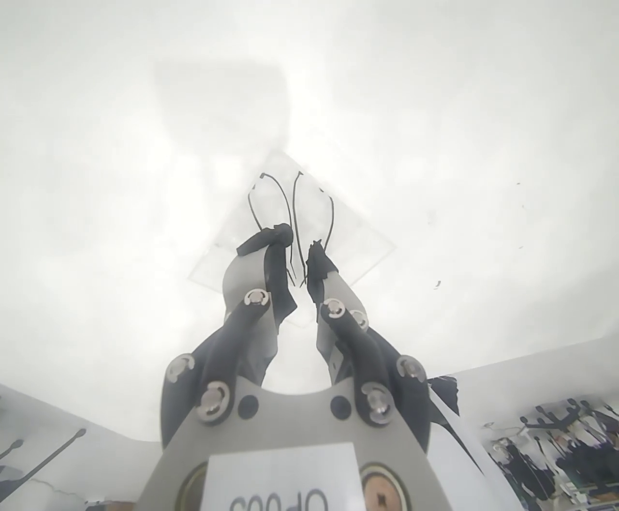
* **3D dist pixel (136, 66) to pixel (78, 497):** 4.6 m
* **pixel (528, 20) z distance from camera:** 0.1 m
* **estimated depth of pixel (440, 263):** 0.2 m
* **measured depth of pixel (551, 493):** 2.9 m
